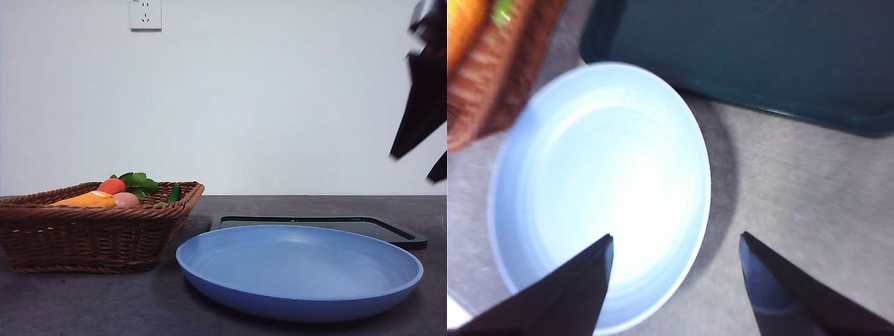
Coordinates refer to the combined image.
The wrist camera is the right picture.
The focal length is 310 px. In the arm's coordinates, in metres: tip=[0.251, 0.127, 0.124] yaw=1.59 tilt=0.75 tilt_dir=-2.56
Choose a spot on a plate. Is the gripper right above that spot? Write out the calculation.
Plate: pixel (601, 182)
Spot straight below the gripper: (742, 244)
Error right in the image ≈ -0.115 m
Error up in the image ≈ 0.049 m
Image right, in the arm's axes = (cos(yaw), sin(yaw)) = (cos(1.59), sin(1.59)) = (-0.019, 1.000)
Image up, in the arm's axes = (-sin(yaw), cos(yaw)) = (-1.000, -0.019)
Move = error right × image right + error up × image up = -0.115 × (-0.019, 1.000) + 0.049 × (-1.000, -0.019) = (-0.047, -0.116) m
Goal = tip + move = (0.251, 0.127) + (-0.047, -0.116) = (0.204, 0.011) m
Distance to move = √((-0.047)² + (-0.116)²) = 0.125 m
Lined up (within 0.02 m)? 0.125 ≥ 0.02, so no
